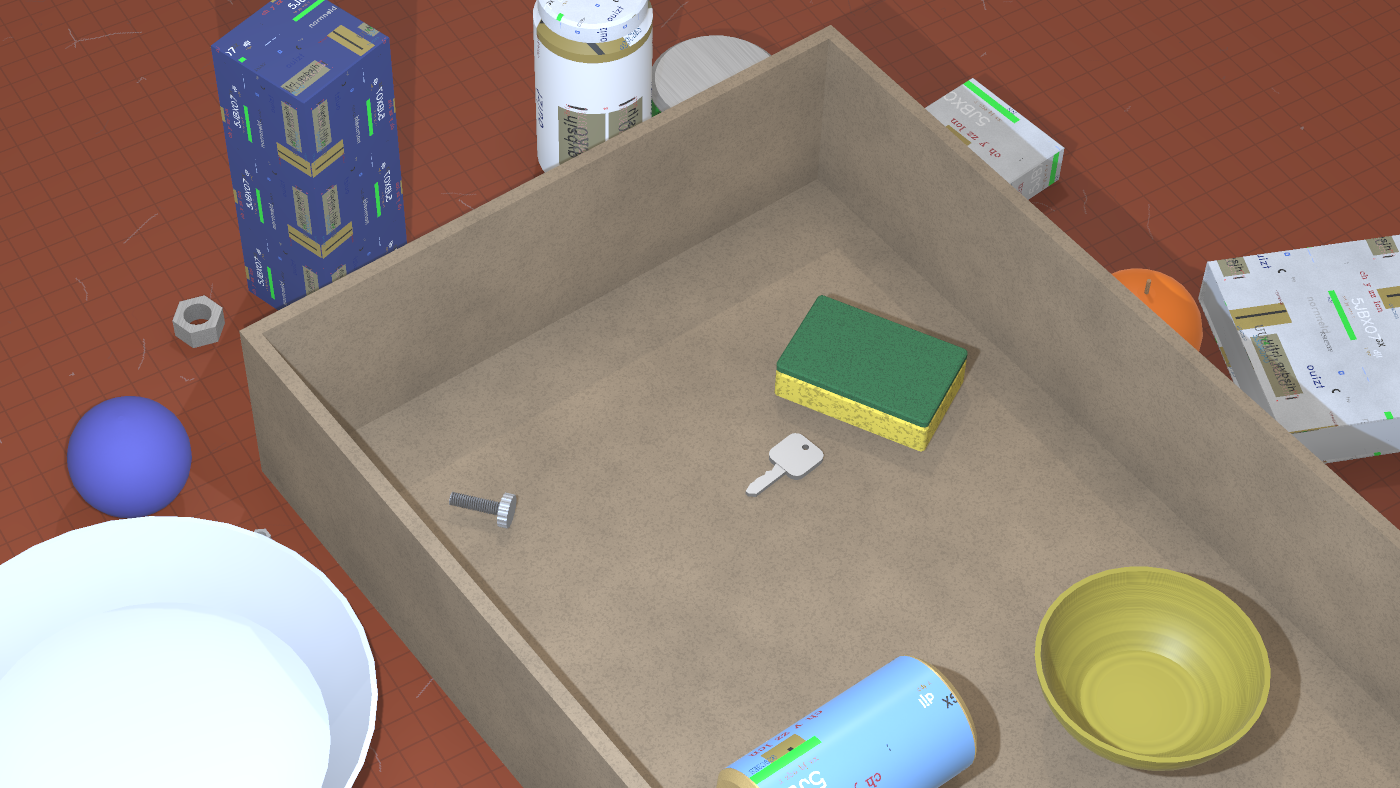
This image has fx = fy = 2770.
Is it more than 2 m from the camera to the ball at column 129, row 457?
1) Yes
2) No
2
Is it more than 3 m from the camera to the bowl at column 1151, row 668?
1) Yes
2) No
2
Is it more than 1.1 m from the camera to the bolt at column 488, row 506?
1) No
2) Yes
2
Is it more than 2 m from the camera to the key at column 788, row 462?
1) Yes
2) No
2
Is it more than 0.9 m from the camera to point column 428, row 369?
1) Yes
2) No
1
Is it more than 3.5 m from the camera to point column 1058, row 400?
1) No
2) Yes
1
